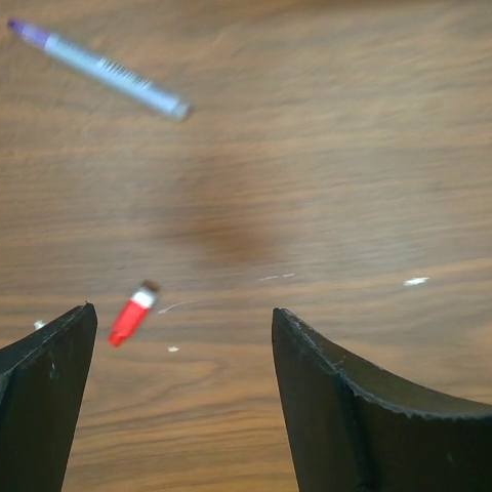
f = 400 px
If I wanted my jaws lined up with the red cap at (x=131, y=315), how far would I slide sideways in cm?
That's 3.5 cm left.
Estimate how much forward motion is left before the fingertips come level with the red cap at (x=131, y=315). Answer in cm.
Around 4.9 cm to go.
